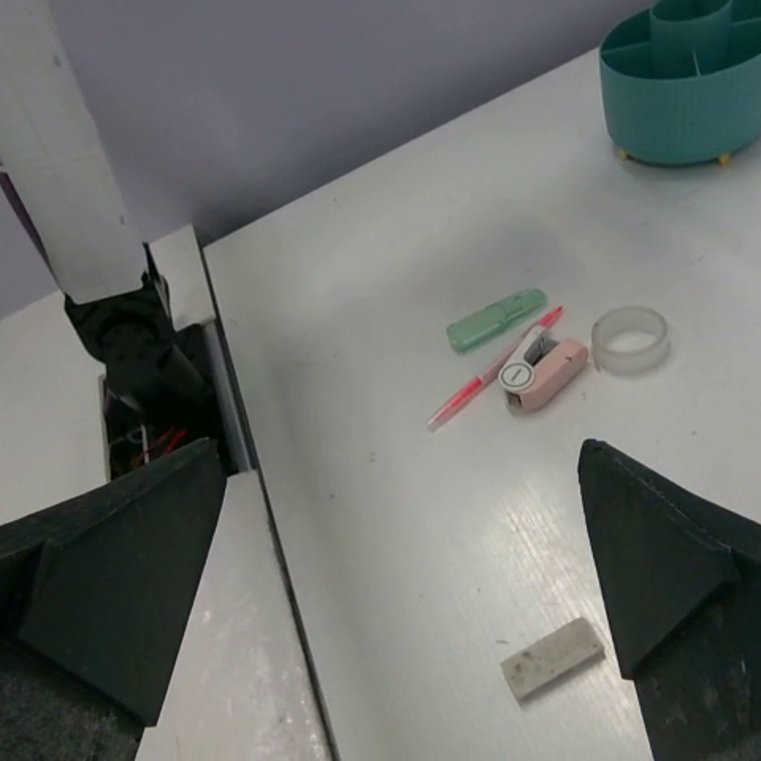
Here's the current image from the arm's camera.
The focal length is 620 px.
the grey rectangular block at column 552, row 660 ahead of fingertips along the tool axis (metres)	0.016
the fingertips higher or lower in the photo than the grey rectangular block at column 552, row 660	higher
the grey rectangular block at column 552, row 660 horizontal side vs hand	right
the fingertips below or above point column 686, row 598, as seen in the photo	above
